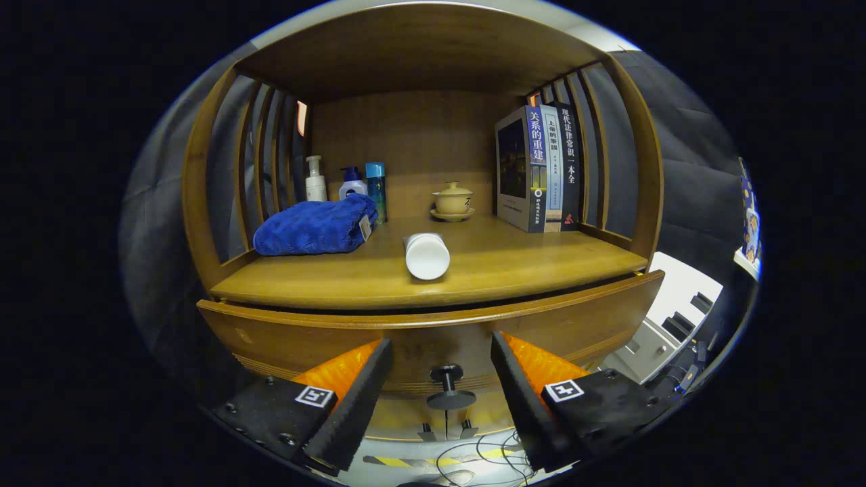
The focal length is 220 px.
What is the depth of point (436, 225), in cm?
41.6
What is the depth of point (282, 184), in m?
0.33
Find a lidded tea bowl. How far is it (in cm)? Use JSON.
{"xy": [452, 200], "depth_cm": 41.1}
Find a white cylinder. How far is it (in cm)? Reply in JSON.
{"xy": [426, 255], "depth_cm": 18.8}
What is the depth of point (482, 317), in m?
0.14
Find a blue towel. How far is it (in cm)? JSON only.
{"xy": [314, 226], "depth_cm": 25.7}
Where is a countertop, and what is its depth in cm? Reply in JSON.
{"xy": [514, 264], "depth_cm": 22.4}
